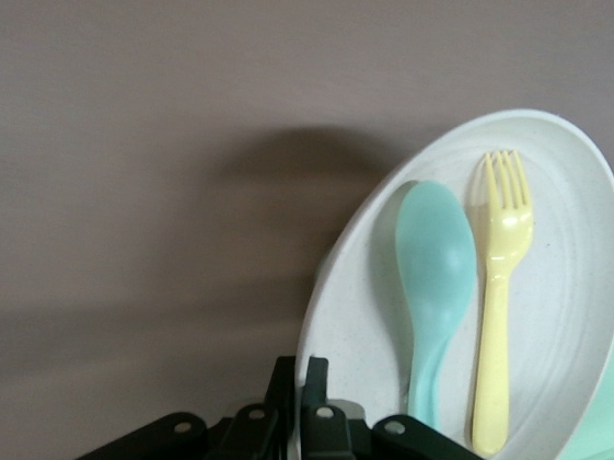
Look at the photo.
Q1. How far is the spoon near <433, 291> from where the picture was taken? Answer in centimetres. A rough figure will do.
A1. 16

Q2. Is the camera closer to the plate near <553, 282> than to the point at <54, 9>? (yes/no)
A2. no

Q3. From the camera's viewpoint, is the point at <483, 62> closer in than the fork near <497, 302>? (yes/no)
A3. no

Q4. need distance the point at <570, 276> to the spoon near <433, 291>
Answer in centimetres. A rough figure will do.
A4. 9

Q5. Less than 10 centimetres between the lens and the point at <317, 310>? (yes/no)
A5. no

